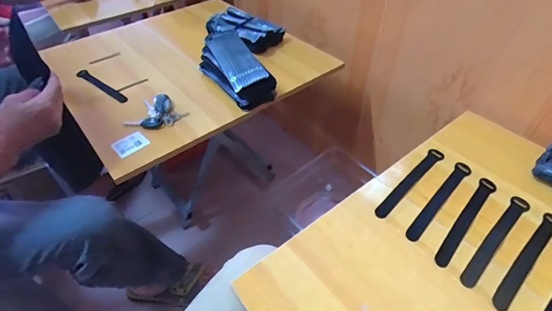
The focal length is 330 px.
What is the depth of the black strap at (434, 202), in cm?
53.4
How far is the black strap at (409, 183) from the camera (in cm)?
56.0
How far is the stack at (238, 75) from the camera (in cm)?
75.7
